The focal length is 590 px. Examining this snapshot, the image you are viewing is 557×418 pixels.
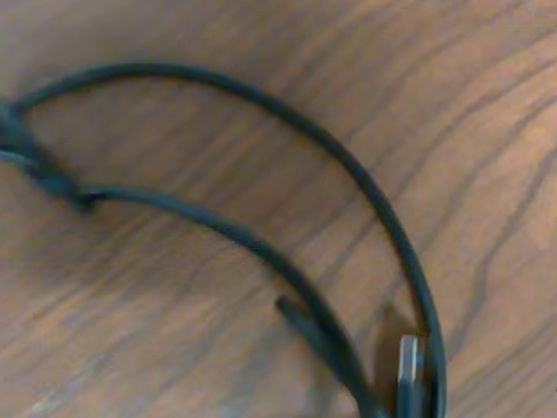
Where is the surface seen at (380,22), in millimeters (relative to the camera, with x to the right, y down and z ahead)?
(36, -67, 208)

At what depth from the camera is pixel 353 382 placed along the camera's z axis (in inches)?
7.12

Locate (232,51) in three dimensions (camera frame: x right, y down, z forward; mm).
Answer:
(-16, -55, 203)

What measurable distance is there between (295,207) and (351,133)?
3.2cm

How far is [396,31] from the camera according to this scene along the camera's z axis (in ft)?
0.683

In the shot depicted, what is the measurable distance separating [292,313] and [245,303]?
15 mm

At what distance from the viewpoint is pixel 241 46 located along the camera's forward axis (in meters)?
0.204

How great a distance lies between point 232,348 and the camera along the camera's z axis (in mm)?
185

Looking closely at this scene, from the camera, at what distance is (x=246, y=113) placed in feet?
0.652

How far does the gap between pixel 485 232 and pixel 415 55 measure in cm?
6.6

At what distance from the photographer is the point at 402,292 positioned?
19.1 centimetres

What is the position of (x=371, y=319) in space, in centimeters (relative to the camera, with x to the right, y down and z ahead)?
(2.9, 3.5, 18.8)

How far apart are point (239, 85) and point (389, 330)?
0.094 m

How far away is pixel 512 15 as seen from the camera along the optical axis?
0.212 metres

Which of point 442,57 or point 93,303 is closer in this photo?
point 93,303

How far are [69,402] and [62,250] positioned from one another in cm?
4.7

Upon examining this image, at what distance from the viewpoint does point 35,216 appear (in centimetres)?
18.8

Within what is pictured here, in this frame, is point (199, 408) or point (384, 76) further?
point (384, 76)

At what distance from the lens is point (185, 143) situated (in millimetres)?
196

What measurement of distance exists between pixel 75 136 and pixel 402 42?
118 millimetres

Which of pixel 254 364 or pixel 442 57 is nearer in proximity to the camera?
pixel 254 364
